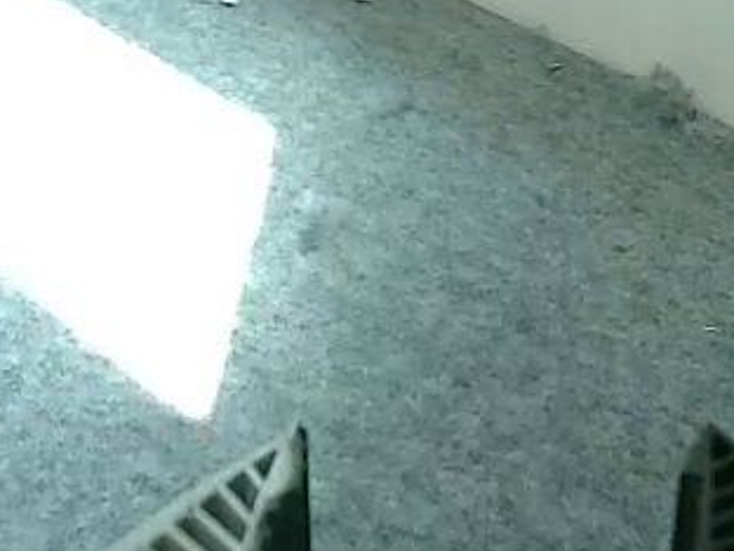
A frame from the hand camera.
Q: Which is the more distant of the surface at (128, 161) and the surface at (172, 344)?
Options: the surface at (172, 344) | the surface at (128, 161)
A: the surface at (128, 161)
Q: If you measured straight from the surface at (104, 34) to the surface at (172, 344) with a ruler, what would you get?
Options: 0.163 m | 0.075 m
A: 0.163 m
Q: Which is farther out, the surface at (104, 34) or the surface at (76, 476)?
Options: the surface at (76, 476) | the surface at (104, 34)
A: the surface at (104, 34)
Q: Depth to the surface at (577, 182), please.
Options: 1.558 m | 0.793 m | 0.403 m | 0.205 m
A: 0.403 m
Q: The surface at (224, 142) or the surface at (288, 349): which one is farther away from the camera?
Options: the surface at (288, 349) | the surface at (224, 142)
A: the surface at (224, 142)
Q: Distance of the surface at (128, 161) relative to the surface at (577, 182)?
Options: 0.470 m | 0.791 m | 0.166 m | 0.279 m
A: 0.166 m
